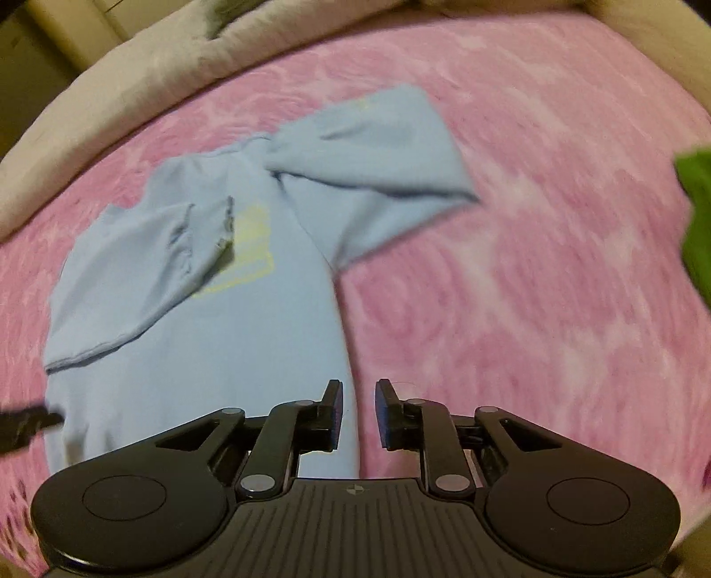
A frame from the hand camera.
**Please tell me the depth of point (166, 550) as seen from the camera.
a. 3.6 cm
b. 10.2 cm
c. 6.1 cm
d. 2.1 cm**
a.

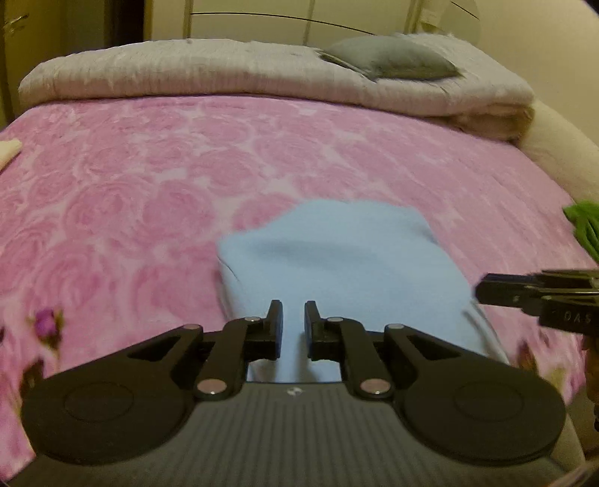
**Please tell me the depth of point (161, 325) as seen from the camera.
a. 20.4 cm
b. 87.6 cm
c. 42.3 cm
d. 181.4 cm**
a.

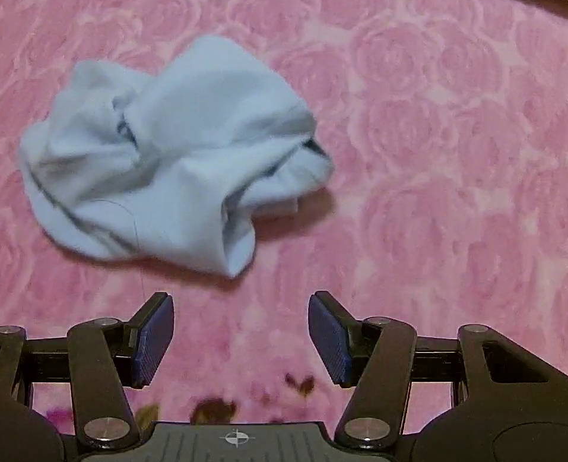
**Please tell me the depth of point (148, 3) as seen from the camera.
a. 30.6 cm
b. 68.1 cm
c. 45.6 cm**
b.

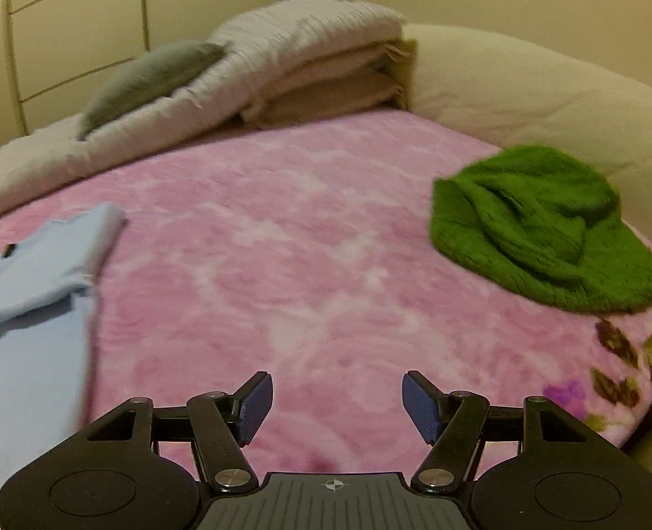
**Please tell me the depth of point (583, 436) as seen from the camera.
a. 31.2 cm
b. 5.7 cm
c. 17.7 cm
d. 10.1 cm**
b.

